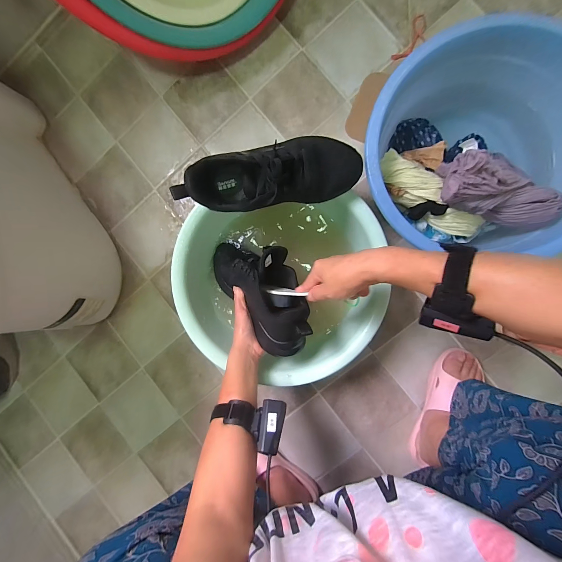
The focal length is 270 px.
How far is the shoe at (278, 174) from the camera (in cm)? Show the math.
Opposite edges: (170, 187), (362, 163)
True size parallel to the image plane ~ 30.2 cm
Size in pixels = sqrt((362 - 170)**2 + (187 - 163)**2) = 193 px
Depth = focal length * true size / size in pixels = 270 * 30.2 / 193 = 42.2 cm
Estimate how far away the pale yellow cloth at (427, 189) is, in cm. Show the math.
Opposite edges: (382, 158), (469, 241)
True size parallel to the image plane ~ 21.1 cm
Size in pixels = sqrt((469 - 382)**2 + (241 - 158)**2) = 120 px
Depth = focal length * true size / size in pixels = 270 * 21.1 / 120 = 47.5 cm
